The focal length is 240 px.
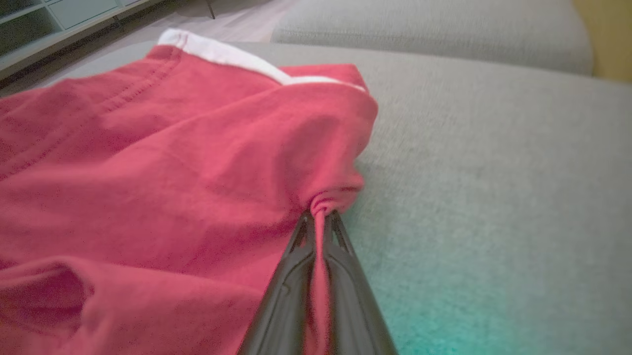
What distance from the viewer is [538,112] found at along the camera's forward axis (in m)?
0.16

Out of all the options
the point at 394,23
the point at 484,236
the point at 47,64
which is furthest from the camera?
the point at 47,64

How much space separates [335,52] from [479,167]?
20.7 cm

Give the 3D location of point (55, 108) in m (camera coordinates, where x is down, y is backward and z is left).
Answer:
(-0.037, -0.096, 0.108)

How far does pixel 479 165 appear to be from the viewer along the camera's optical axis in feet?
0.43

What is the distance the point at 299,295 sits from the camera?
0.07 m

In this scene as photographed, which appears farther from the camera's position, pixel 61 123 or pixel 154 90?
pixel 154 90

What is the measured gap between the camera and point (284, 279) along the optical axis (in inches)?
2.70

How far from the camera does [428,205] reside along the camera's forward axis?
119 mm

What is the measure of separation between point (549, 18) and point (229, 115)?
0.52 metres

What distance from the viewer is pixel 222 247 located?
9.3 cm

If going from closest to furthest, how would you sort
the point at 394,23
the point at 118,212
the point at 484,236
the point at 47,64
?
the point at 118,212 → the point at 484,236 → the point at 394,23 → the point at 47,64

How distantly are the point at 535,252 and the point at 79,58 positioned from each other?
7.865 feet

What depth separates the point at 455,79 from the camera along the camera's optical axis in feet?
0.65

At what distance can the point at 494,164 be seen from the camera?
0.13 metres

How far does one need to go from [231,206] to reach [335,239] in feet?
0.14

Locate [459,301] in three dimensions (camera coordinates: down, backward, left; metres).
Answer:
(0.040, -0.092, -0.055)

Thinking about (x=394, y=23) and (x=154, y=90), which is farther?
(x=394, y=23)

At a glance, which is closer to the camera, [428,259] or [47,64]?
[428,259]

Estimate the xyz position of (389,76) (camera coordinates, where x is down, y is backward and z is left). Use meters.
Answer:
(-0.104, -0.208, -0.063)

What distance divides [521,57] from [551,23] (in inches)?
3.33

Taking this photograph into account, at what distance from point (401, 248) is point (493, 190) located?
0.06 metres

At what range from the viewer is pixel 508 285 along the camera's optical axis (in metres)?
0.09
